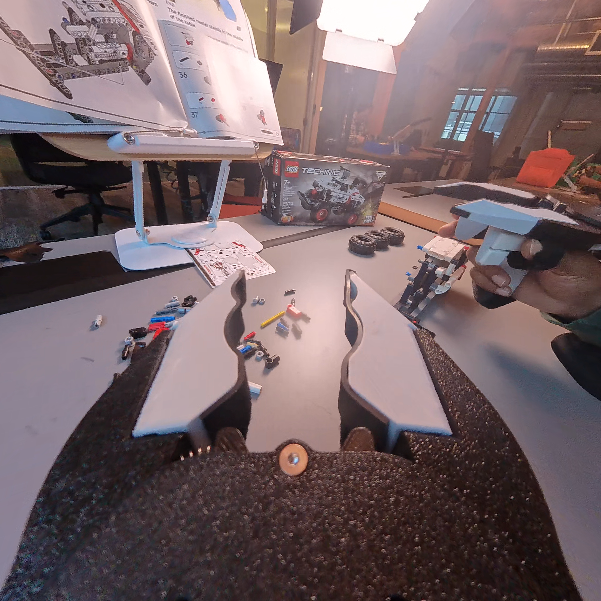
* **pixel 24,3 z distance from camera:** 20.1 centimeters.
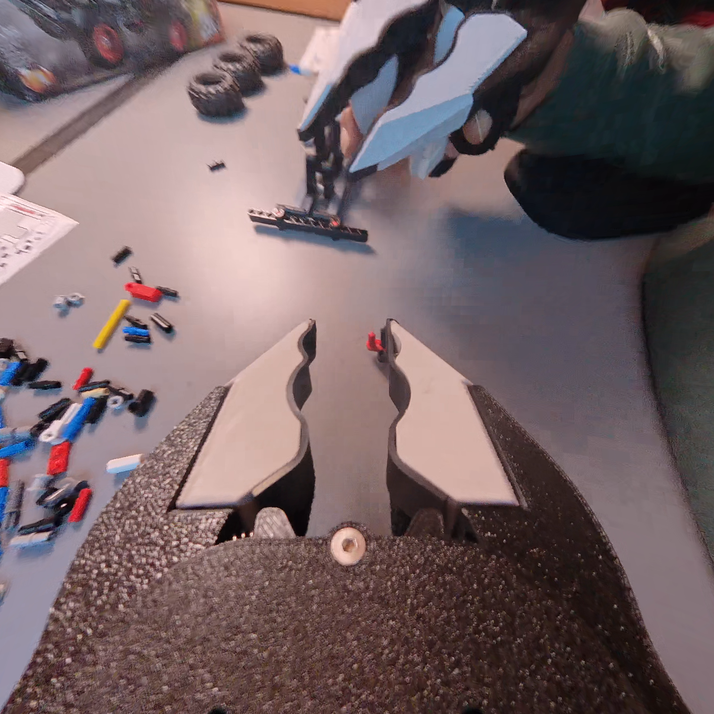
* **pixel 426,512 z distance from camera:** 6.1 centimeters.
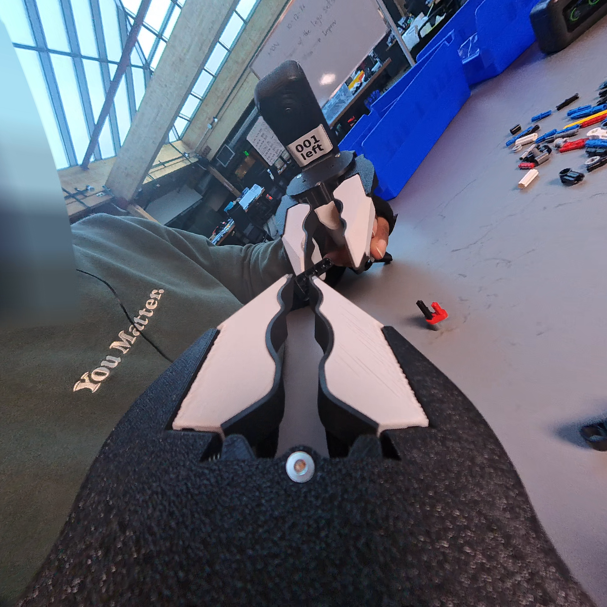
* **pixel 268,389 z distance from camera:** 7.2 centimeters.
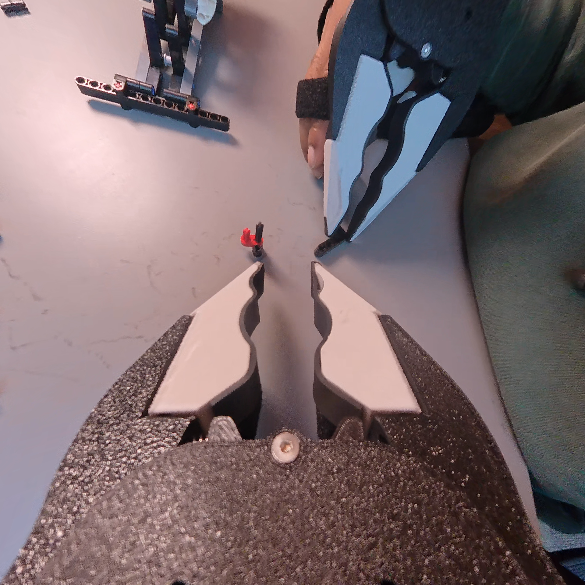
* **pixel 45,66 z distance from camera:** 17.8 centimeters.
